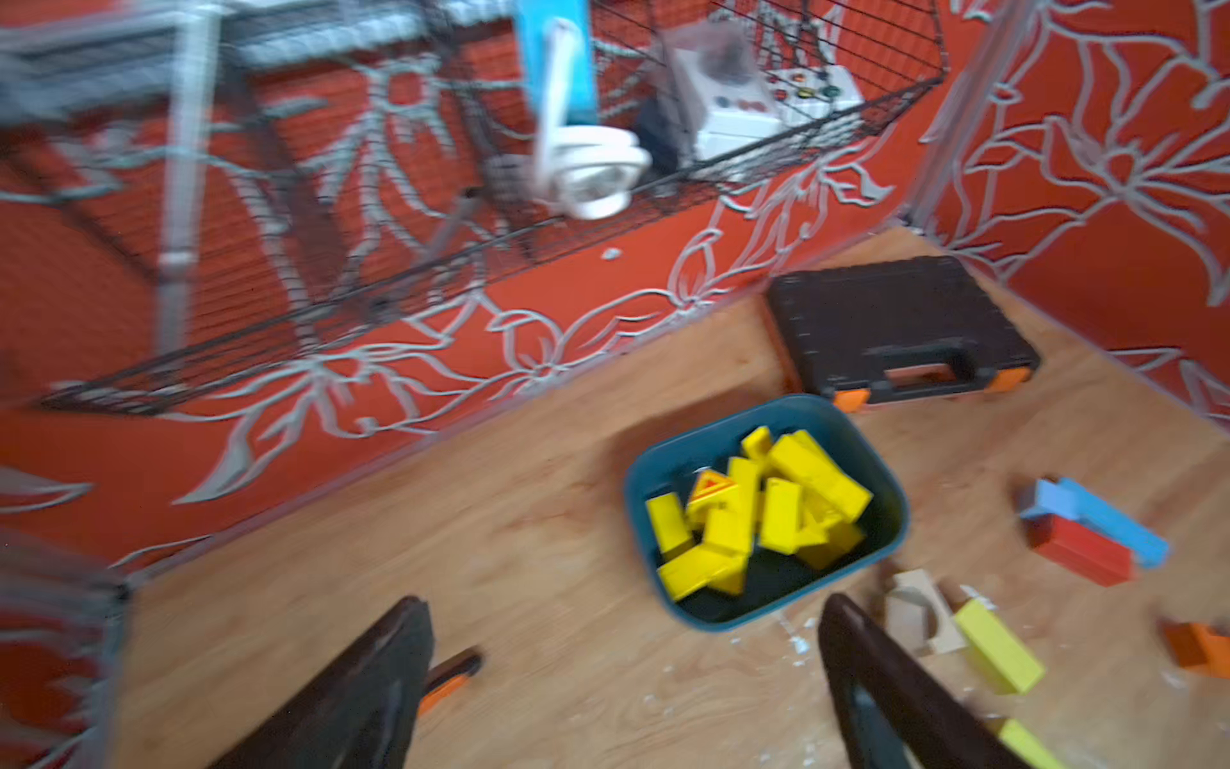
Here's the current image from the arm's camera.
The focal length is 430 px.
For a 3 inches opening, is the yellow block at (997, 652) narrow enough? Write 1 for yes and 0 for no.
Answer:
1
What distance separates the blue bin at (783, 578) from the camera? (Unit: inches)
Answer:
16.3
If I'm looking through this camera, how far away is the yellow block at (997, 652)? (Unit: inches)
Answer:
13.7
